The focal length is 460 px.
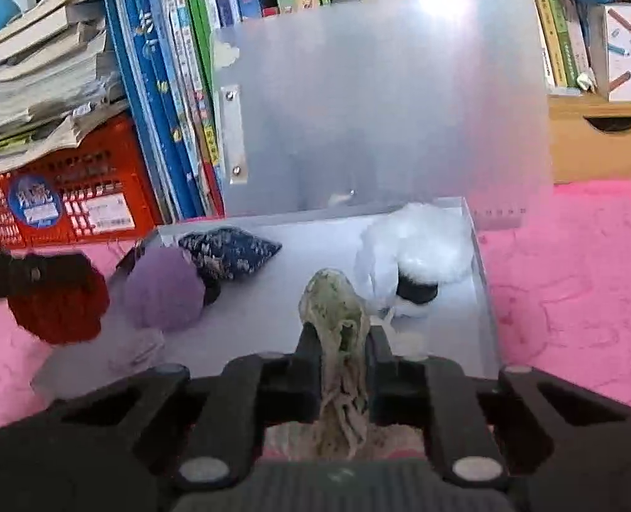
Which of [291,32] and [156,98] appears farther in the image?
[156,98]

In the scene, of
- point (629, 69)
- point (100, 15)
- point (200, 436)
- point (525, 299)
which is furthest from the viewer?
point (100, 15)

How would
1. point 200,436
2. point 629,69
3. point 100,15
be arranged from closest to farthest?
point 200,436 → point 629,69 → point 100,15

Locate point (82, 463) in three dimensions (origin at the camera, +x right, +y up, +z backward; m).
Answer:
(-0.033, -0.030, -0.056)

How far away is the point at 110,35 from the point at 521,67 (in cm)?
40.1

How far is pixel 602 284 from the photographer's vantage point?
299 millimetres

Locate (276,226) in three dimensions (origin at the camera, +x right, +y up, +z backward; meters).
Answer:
(-0.035, 0.027, -0.423)

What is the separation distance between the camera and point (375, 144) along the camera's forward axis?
0.416m

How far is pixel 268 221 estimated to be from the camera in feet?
1.391

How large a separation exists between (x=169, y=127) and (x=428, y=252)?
305mm

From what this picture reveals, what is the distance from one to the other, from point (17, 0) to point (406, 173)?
0.744 meters

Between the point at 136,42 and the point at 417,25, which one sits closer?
the point at 417,25

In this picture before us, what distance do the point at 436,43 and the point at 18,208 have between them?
0.553 meters

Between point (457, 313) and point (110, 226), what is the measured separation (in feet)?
1.337

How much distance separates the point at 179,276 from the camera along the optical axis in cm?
35.6

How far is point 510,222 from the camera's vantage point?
387 millimetres

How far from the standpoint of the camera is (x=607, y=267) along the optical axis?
31.3cm

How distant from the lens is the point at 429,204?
1.270 feet

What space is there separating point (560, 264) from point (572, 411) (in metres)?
0.297

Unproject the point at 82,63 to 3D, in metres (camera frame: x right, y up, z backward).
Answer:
(-0.248, 0.196, -0.417)

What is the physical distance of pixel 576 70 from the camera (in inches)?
16.12

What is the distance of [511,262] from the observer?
1.138 feet

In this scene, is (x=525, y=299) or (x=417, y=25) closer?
(x=525, y=299)
